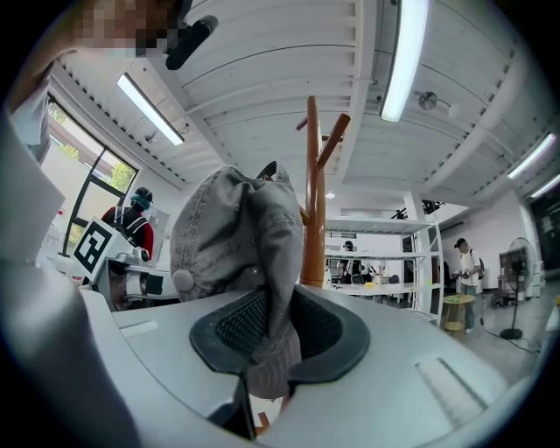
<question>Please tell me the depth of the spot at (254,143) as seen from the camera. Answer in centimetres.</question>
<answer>188.8 centimetres.</answer>
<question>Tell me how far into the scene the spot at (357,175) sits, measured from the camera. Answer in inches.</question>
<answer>87.0 inches.</answer>
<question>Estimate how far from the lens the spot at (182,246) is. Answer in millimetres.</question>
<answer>100 millimetres.</answer>
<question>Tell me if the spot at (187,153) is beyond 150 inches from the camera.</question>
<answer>No.</answer>
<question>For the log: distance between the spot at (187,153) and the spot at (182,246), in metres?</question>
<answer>3.038 metres.</answer>
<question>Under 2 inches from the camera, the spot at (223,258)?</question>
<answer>No.</answer>
